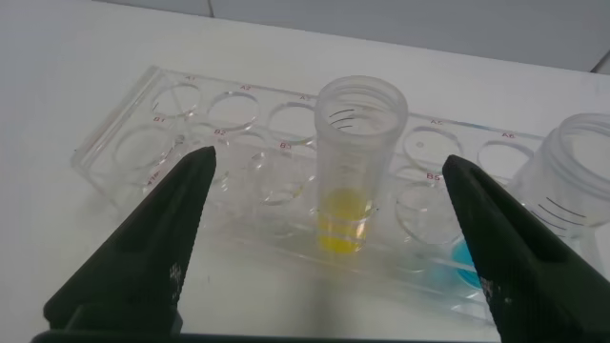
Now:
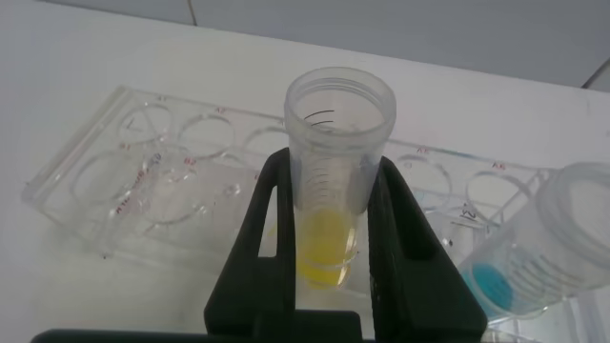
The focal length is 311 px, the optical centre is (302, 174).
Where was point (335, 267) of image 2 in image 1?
[354, 222]
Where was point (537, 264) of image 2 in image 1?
[540, 203]
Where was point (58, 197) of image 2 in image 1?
[100, 165]
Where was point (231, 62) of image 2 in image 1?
[254, 43]
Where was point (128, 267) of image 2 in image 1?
hidden
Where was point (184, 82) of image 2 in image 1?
[210, 62]
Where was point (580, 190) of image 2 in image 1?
[581, 134]
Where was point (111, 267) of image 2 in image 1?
hidden
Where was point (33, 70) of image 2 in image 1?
[72, 51]
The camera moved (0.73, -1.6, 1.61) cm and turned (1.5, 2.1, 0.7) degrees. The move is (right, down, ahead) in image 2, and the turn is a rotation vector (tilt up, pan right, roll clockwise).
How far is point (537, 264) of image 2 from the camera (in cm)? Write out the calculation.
In image 1: (540, 203)
Lens distortion: small
With the camera's turn undone = (540, 203) rotated by (-1.5, -2.1, -0.7) degrees = (523, 208)
Parallax in y = 208 - 264 = -56 px
Pixels from centre = 208 - 174 = 34 px
Depth = (focal length * move down - pixels from centre * move ahead) / parallax = (311 * (-1.6) - 34 * 1.61) / (-56) = (-497.6 - 54.74) / (-56) = -552.34 / (-56) = 9.9 cm
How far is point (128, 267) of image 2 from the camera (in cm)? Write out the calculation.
In image 1: hidden, so can't triangulate
Estimated depth: about 19.4 cm
